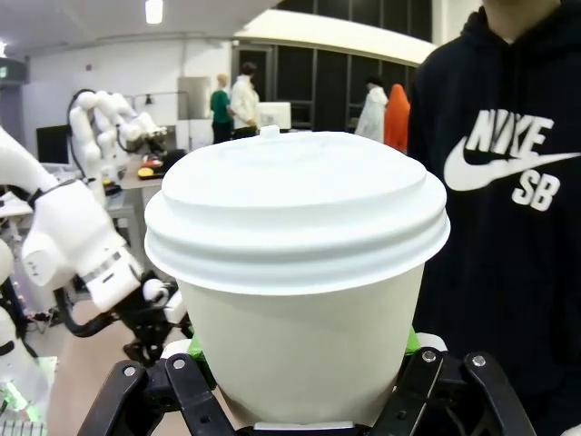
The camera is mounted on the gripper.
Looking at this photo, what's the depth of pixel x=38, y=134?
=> ~2.31 meters
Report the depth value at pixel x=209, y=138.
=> ~5.72 meters
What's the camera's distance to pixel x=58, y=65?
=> ~4.54 meters
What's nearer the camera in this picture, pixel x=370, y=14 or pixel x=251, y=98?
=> pixel x=251, y=98
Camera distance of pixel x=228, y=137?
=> ~4.46 meters
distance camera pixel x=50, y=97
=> ~4.28 meters
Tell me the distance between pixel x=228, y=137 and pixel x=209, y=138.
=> ~1.43 meters
